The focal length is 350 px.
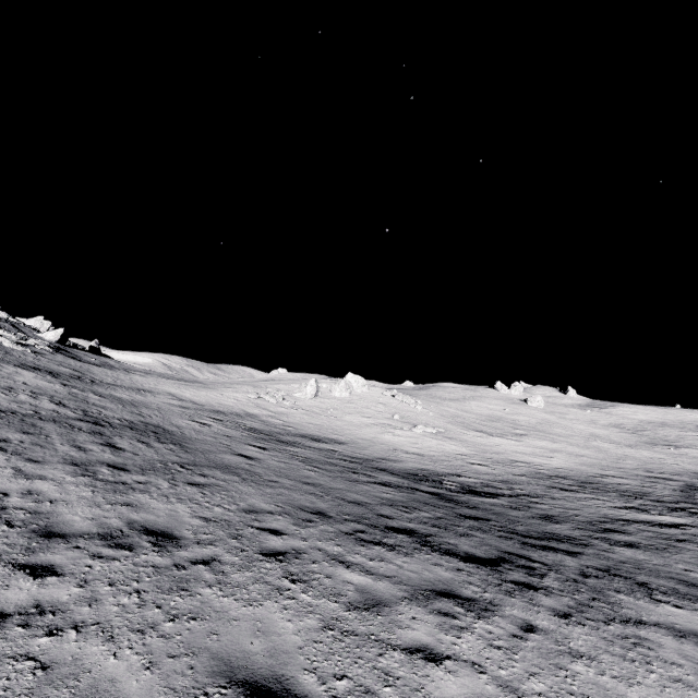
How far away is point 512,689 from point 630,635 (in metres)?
3.77

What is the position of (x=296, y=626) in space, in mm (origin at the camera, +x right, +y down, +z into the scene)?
(-772, 4051, 5094)

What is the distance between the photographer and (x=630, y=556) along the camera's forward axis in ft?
37.3

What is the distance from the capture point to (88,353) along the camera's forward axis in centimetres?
4622

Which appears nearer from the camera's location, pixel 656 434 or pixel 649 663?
pixel 649 663

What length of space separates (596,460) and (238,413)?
35713 millimetres

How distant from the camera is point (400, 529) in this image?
992cm

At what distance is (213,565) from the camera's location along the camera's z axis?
20.4ft

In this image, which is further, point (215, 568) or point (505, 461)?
point (505, 461)

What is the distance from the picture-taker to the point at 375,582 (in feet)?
21.9

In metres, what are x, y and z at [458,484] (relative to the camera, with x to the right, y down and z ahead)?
(5.88, 7.28, 18.72)

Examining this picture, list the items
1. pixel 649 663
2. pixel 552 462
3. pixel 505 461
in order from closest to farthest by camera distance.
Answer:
pixel 649 663 < pixel 505 461 < pixel 552 462

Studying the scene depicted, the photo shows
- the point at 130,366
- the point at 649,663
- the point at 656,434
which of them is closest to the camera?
the point at 649,663

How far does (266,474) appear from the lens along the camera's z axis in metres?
12.7

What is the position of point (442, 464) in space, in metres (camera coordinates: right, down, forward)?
(6.50, 8.03, 24.34)

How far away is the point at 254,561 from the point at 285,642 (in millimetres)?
2094

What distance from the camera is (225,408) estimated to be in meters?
29.6

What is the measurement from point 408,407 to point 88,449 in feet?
118

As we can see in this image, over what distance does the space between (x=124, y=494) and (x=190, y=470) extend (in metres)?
2.86

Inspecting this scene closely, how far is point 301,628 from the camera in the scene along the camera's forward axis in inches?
200

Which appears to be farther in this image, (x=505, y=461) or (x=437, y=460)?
(x=505, y=461)

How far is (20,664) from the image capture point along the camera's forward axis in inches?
147

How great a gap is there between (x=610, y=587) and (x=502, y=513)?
578 centimetres
